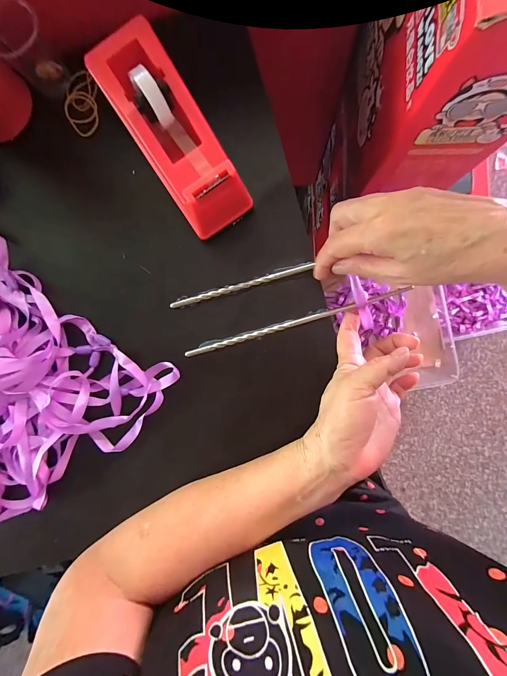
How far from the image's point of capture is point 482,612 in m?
0.18

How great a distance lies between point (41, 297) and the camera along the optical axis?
0.29m

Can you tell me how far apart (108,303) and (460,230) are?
0.35 m

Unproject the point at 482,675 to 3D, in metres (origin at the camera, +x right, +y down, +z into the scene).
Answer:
(0.112, 0.164, 0.144)

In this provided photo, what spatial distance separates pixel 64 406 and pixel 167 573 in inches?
6.89

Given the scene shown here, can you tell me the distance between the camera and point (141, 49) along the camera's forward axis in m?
0.23

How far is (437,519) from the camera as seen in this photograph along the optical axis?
1.04 m

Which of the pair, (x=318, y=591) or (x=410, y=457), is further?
(x=410, y=457)

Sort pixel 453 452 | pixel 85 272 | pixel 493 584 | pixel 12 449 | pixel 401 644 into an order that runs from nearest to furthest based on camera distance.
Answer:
pixel 401 644 → pixel 493 584 → pixel 12 449 → pixel 85 272 → pixel 453 452

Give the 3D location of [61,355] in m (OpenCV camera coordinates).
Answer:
(-0.189, 0.018, 0.292)

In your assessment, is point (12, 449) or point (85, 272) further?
point (85, 272)

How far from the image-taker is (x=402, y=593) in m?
0.19

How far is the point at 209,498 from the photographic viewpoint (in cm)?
24.8

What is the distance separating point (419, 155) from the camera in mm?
289

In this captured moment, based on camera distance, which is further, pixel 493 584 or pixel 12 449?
pixel 12 449

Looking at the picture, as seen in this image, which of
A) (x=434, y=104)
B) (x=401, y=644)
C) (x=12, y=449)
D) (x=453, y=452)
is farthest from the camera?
(x=453, y=452)

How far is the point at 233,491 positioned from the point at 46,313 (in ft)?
0.79

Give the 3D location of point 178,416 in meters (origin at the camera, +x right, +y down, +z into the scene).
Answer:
(-0.077, 0.081, 0.305)

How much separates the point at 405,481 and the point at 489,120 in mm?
1094

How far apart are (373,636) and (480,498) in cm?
117.6

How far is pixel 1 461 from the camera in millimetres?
296

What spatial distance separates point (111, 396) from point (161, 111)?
0.25 m

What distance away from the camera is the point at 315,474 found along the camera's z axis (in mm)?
234
